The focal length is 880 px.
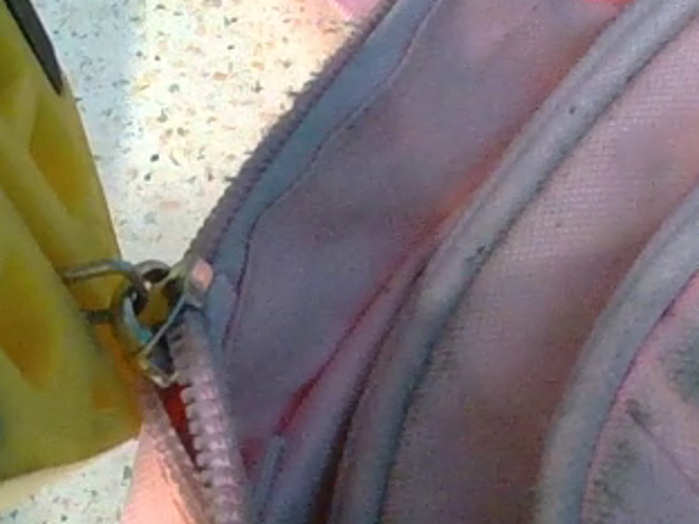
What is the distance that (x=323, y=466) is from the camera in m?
0.112

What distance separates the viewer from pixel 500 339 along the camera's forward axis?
113mm

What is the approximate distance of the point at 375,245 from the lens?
119mm

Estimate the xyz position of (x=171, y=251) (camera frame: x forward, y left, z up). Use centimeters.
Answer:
(20.6, 4.3, 0.2)

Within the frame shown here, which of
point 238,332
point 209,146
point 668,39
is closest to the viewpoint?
point 238,332

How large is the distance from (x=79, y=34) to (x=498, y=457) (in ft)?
0.581

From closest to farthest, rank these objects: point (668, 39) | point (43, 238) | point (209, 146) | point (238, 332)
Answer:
point (43, 238), point (238, 332), point (668, 39), point (209, 146)

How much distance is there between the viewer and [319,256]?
112 millimetres

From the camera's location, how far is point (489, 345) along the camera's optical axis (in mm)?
113

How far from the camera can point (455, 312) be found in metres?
0.115

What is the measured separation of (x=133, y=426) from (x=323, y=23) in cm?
15.6

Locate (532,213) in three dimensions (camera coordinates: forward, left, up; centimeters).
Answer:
(11.7, -2.3, 0.6)

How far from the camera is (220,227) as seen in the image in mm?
94

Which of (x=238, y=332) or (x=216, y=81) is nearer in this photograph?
(x=238, y=332)

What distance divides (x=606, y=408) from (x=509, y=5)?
5.7 cm

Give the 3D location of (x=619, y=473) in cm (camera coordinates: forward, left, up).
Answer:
(10.2, -3.0, -2.3)

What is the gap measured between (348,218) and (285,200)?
0.014m

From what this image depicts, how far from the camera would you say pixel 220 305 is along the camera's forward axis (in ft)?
0.304

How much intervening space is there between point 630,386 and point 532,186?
0.029m

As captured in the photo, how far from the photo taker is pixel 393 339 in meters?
0.115

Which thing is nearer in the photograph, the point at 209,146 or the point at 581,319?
the point at 581,319

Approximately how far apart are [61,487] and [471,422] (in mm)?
116

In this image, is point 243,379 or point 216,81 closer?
point 243,379
